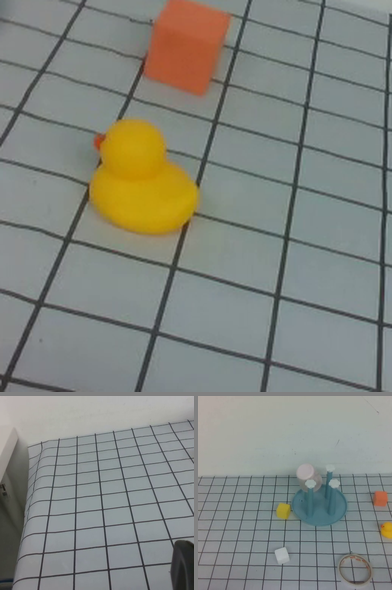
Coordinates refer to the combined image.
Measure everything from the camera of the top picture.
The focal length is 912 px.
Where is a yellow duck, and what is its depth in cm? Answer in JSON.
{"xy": [139, 182], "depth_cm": 40.4}
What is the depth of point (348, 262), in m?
0.434
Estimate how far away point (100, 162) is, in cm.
44.2
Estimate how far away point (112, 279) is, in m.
0.388
